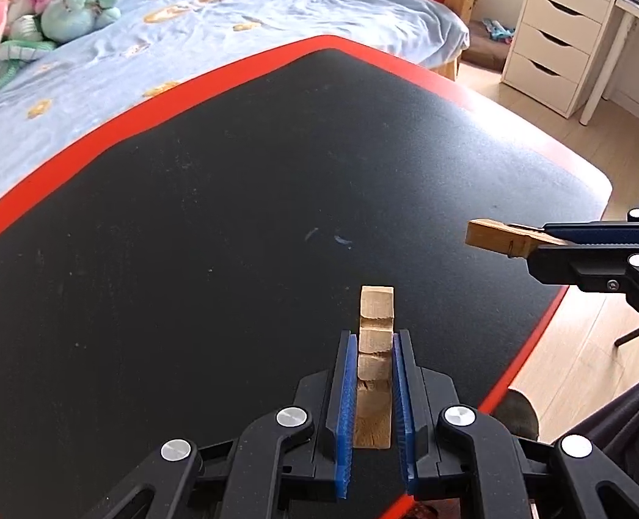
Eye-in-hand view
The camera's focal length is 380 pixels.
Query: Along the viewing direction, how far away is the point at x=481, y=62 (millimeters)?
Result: 1460 millimeters
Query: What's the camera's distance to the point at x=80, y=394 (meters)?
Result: 0.22 meters
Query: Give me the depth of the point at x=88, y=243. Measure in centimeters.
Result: 30 centimeters
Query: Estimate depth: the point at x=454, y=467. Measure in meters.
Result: 0.07 meters
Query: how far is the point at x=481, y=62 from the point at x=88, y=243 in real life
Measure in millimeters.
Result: 1753 millimeters
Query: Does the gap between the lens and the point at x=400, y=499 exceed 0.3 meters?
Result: No
